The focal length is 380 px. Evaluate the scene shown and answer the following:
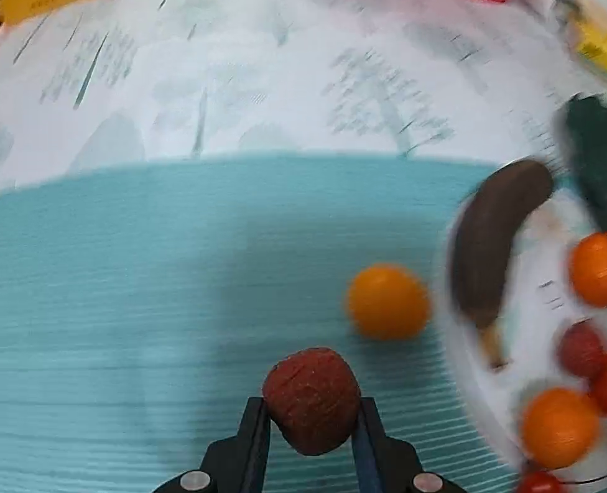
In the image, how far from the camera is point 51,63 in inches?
10.74

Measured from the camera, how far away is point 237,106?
240 mm

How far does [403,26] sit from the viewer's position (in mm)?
331

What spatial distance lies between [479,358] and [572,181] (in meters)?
0.186

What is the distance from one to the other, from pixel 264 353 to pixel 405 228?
0.328 feet

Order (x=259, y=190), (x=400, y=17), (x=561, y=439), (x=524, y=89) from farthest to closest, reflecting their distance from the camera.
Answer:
(x=400, y=17)
(x=524, y=89)
(x=259, y=190)
(x=561, y=439)

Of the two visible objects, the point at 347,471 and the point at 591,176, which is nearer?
the point at 347,471

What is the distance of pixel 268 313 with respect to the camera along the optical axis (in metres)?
0.171

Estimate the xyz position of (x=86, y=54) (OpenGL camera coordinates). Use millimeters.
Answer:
(-193, 185, -277)

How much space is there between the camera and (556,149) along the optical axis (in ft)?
0.867

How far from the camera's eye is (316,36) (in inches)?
11.71

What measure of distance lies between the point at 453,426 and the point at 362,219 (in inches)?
4.48

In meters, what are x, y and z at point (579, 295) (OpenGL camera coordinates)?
(0.169, -0.022, -0.189)

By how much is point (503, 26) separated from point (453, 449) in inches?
19.50

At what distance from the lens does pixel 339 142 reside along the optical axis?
230 mm

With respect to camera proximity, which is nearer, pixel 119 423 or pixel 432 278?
pixel 119 423

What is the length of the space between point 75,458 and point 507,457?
0.665 ft

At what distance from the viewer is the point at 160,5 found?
1.074 ft

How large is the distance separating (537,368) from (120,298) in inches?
8.49

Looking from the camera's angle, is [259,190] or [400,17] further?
[400,17]

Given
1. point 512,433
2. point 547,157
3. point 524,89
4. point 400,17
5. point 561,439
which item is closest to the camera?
point 561,439

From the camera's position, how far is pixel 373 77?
0.272 meters

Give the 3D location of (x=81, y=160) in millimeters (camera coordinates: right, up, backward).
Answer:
(-139, 60, -210)
